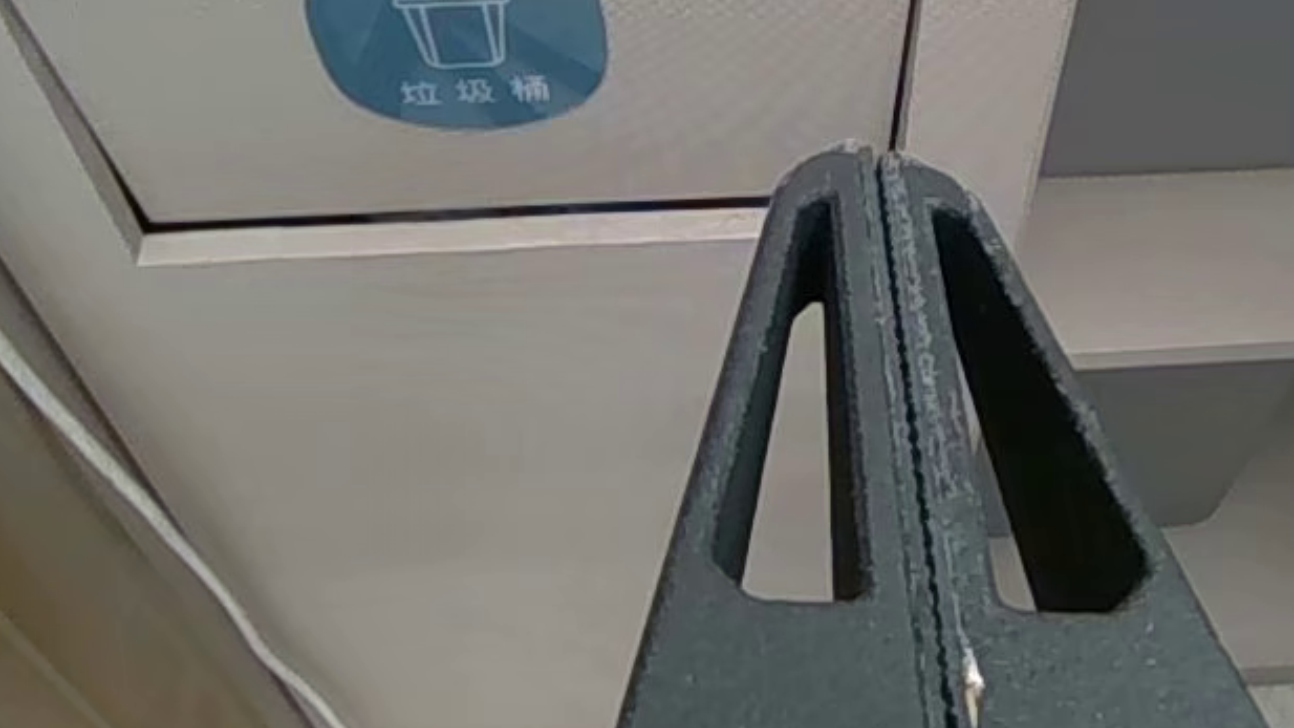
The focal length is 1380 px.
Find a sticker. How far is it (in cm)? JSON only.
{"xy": [449, 9], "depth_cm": 46.3}
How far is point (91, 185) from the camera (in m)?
0.507
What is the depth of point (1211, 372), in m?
0.855
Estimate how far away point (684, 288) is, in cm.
58.1
